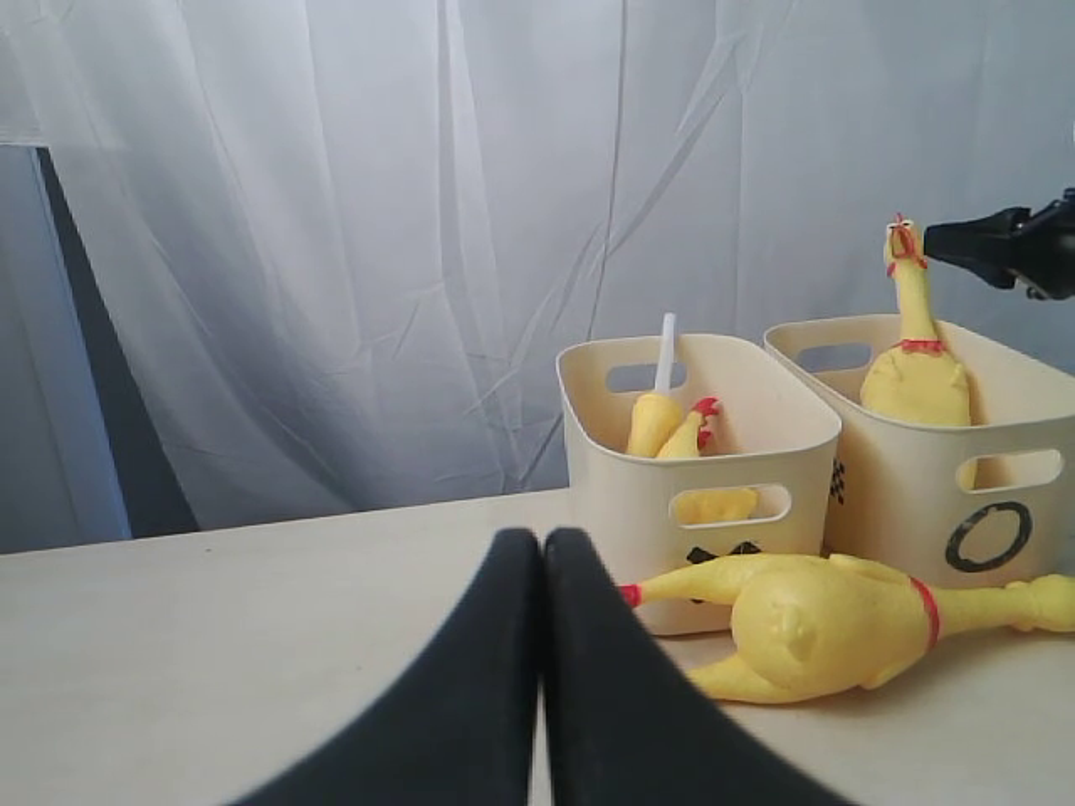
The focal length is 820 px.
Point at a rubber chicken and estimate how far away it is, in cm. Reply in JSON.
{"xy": [823, 628], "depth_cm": 47.9}
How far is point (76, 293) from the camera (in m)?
0.929
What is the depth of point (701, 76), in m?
0.808
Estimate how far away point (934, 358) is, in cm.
69.6
